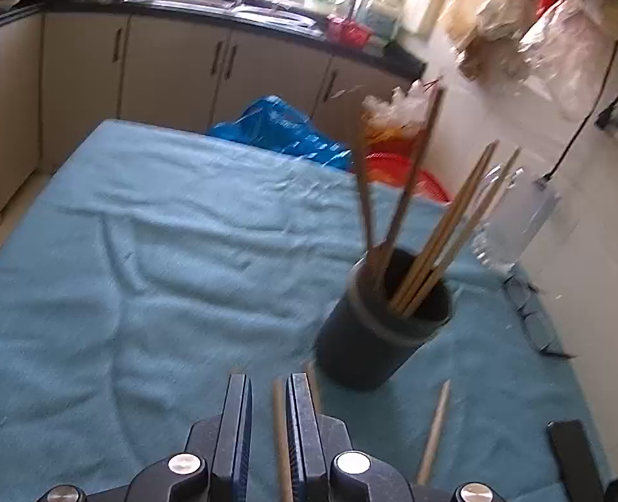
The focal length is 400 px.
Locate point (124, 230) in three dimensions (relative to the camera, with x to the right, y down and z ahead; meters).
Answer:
(-0.183, -0.022, 0.368)

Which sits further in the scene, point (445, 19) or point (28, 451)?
point (445, 19)

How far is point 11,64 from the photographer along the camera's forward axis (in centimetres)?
95.7

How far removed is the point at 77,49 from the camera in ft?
3.807

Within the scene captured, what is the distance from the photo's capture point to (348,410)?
0.304m

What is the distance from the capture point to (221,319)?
1.084 feet

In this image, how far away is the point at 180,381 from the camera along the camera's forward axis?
0.272 meters

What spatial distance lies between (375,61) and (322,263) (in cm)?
117.8

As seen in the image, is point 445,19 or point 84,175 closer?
point 84,175

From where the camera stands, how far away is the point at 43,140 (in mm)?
1379

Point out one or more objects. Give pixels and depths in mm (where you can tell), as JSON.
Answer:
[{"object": "loose chopstick", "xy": [288, 499]}, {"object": "holder", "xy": [376, 342], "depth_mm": 281}]

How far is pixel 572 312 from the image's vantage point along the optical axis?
24.20 inches

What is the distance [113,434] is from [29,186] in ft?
5.277

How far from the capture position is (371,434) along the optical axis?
0.295m

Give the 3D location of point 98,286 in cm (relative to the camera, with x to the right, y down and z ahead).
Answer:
(-17.9, 2.8, 30.7)

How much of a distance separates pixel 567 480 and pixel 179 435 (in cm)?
38.9

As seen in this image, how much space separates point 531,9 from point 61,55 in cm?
152.7

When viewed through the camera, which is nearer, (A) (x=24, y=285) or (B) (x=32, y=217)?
(A) (x=24, y=285)
